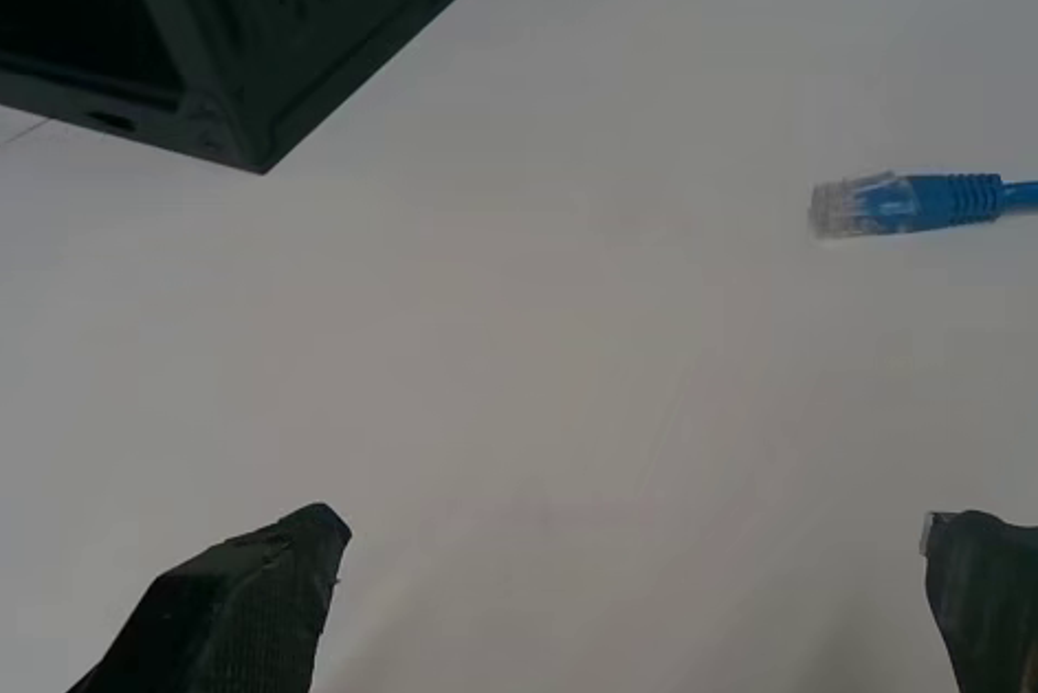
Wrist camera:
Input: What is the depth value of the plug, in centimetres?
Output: 20.0 centimetres
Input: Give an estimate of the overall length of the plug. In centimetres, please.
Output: 4.3 centimetres
